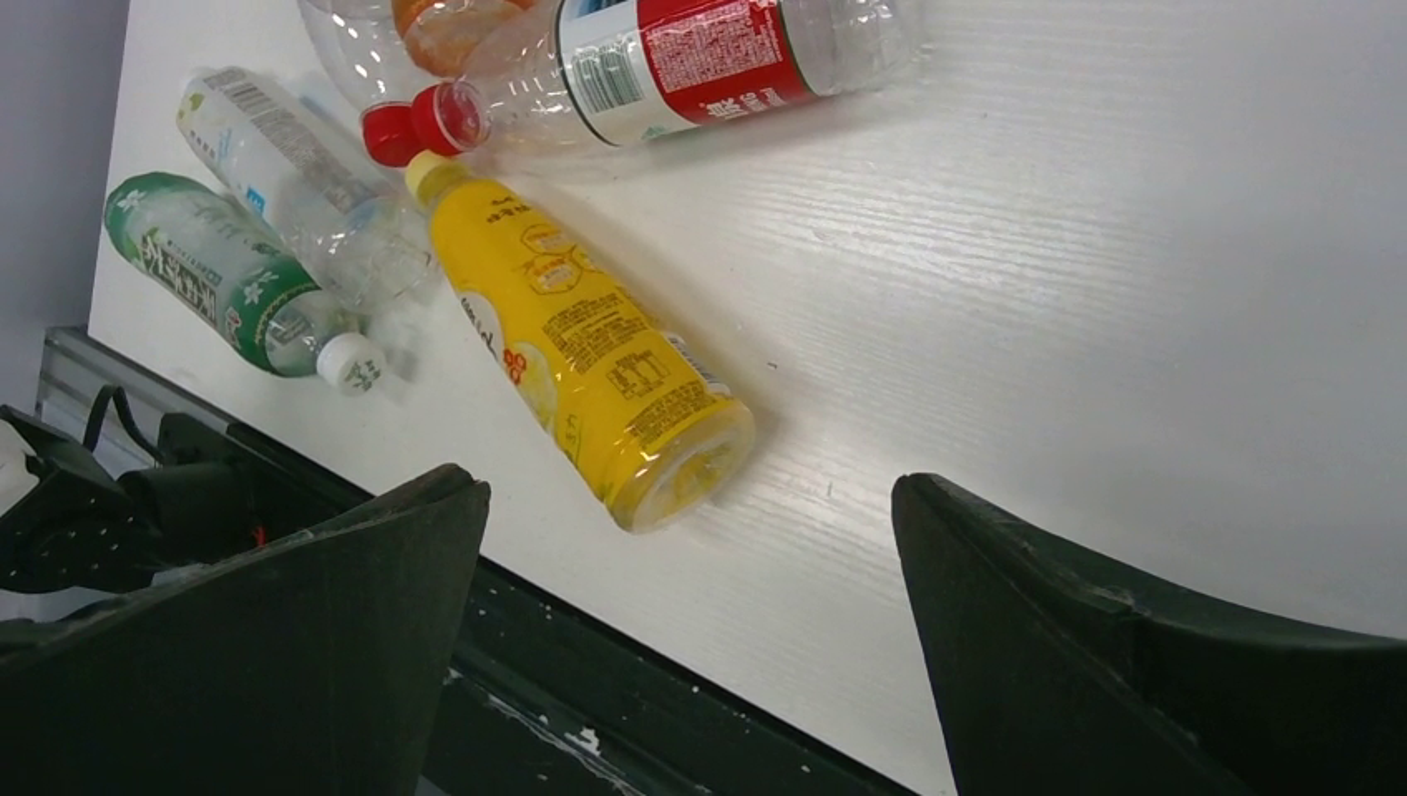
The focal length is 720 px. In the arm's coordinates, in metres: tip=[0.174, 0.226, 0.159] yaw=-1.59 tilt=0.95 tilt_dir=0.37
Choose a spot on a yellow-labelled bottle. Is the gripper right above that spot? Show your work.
Yellow-labelled bottle: pixel (652, 430)
Going straight down, the gripper lands at: (869, 434)
Offset right in the picture ≈ -0.060 m
Offset up in the picture ≈ 0.003 m
Picture right, in the arm's axes = (cos(yaw), sin(yaw)) = (cos(-1.59), sin(-1.59)) = (-0.019, -1.000)
Picture up, in the arm's axes = (-sin(yaw), cos(yaw)) = (1.000, -0.019)
Move = offset right × picture right + offset up × picture up = -0.060 × (-0.019, -1.000) + 0.003 × (1.000, -0.019) = (0.004, 0.060) m
New position = tip + move = (0.174, 0.226) + (0.004, 0.060) = (0.178, 0.286) m
Length of the move = √(0.004² + 0.060²) = 0.060 m
Lined up (within 0.02 m)? 0.060 ≥ 0.02, so no
